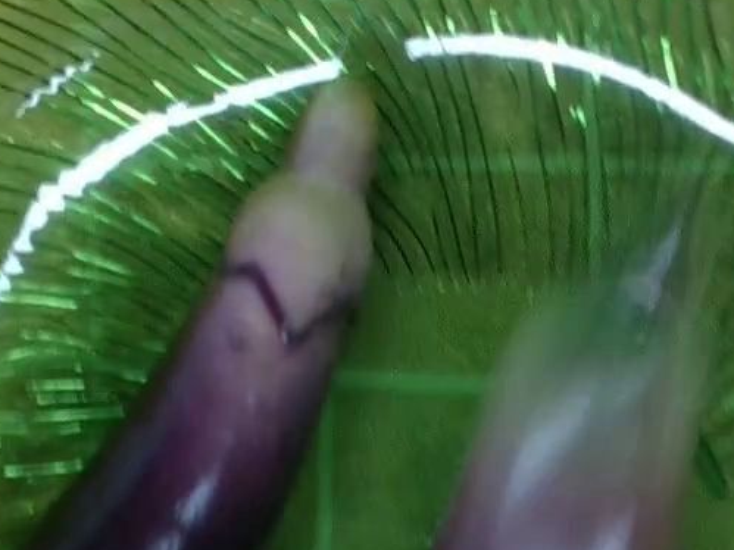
Tell me the distance between the camera and the spot at pixel <269, 122>. Answer in mm. Roughly is fine. Answer in JSON.
Answer: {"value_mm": 216}
Tell me the distance between the camera and the spot at pixel <172, 141>. Answer in mm. Roughly is fine. Answer in JSON.
Answer: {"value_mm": 221}
Tell me the distance between the camera and the spot at pixel <12, 471>. Answer in mm. Roughly is fine. Answer in JSON.
Answer: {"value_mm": 227}
Tell me the distance between the camera and the spot at pixel <256, 97>. Answer in mm. Roughly is fine. Answer in JSON.
Answer: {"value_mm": 216}
